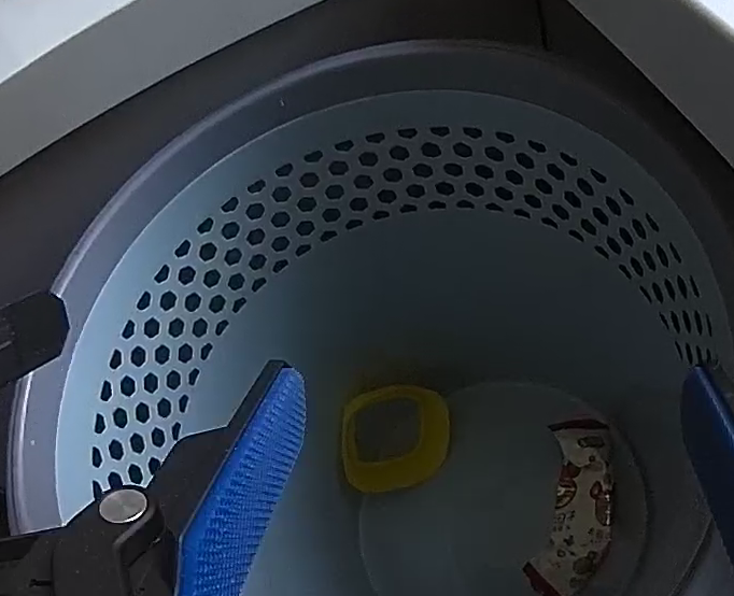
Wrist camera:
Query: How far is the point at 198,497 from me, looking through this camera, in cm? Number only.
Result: 8.6
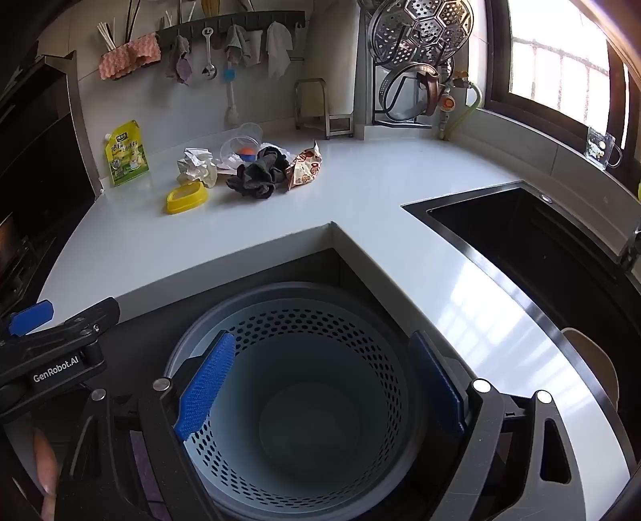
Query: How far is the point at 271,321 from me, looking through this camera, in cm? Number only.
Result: 31.8
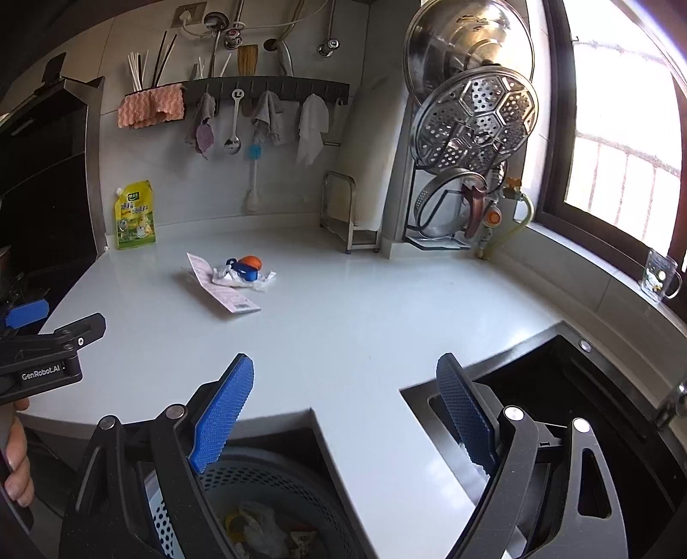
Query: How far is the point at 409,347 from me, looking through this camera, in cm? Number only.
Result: 33.4
